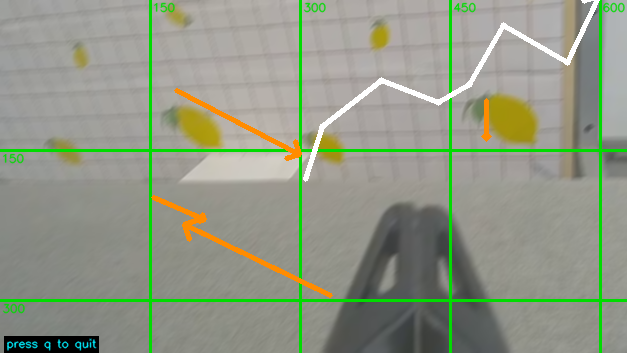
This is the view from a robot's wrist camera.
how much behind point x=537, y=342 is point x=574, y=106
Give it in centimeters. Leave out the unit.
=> 58.1
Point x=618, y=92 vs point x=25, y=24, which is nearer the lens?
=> point x=618, y=92
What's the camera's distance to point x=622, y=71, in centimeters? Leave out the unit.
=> 97.6
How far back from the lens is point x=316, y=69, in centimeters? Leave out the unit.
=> 98.7
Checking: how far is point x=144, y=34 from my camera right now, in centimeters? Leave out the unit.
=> 107.8
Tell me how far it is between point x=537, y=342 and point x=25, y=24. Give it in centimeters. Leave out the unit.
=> 117.1
